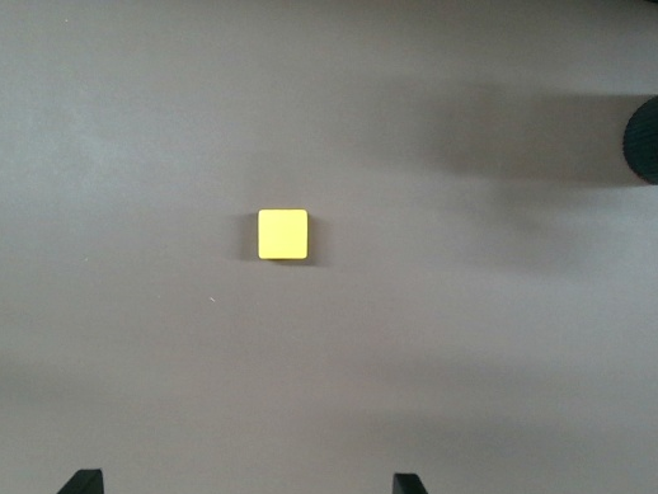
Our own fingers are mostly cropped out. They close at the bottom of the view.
For a straight-on approach to the block seen at (283,235), what lateral and vertical repositioning does the gripper need first in millimeters? Return JSON. Count right and up as positive. Answer: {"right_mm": 13, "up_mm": 92}
What distance is the block seen at (283,235) from the camera at in millimeters? Return JSON. Answer: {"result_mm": 506}
